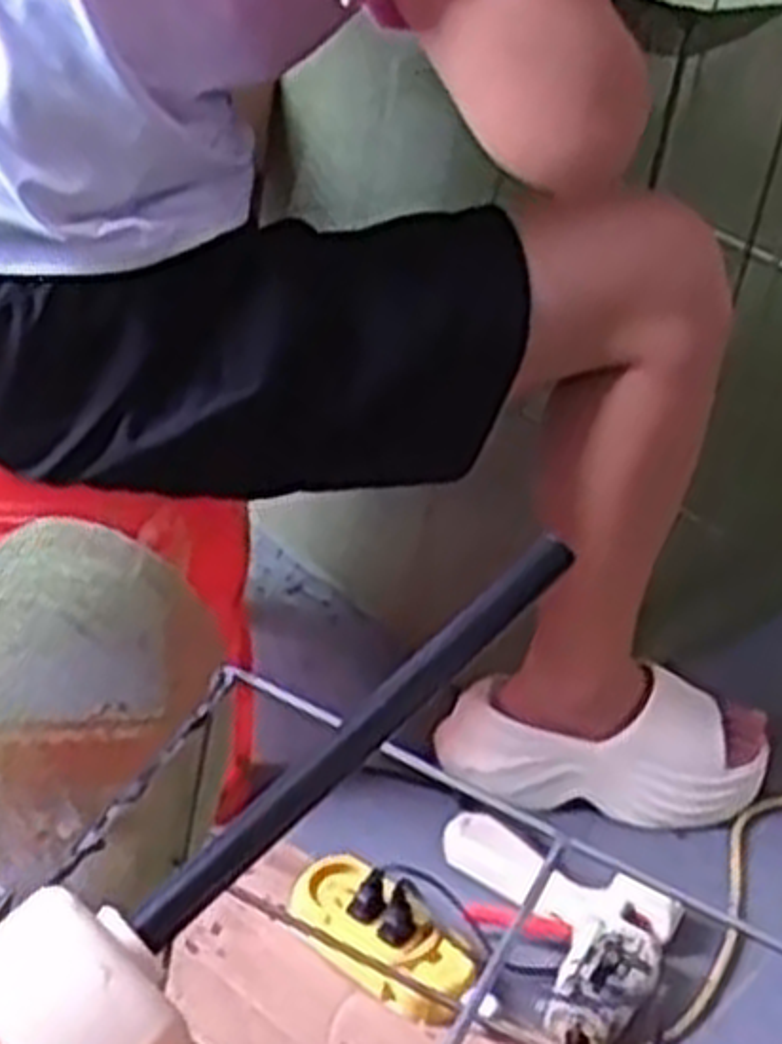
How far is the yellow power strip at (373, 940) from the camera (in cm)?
96.9
